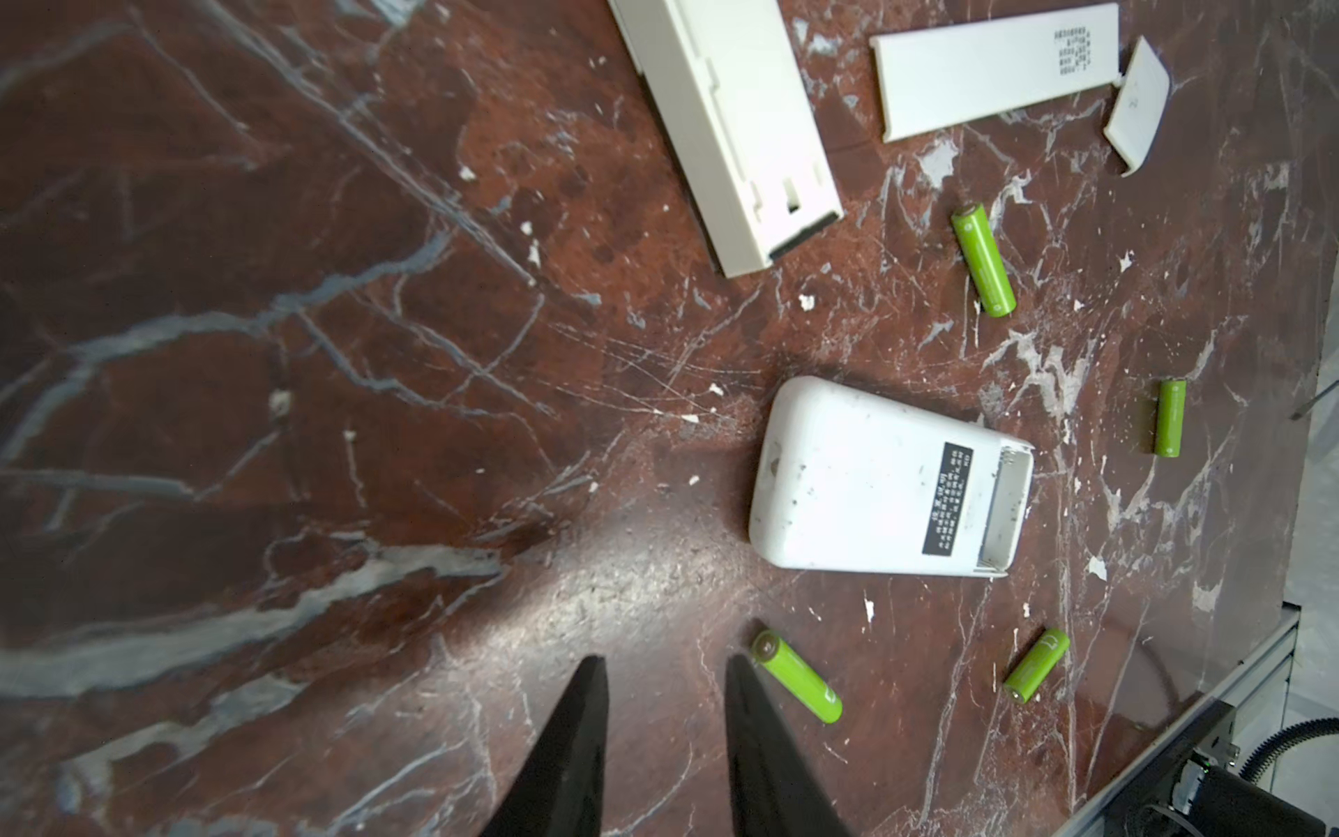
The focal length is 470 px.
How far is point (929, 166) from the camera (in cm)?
16.9
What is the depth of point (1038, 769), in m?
0.261
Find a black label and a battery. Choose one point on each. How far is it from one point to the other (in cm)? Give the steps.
Black label: pixel (955, 466), depth ≈ 16.6 cm
Battery: pixel (969, 222), depth ≈ 17.1 cm
Gap in the image plane ≈ 8.3 cm
Depth gap = 17.1 − 16.6 = 0.5 cm
Straight-line distance = √(gap in the image plane² + depth gap²) = √(8.3² + 0.5²) = 8.3 cm
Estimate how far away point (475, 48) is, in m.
0.101
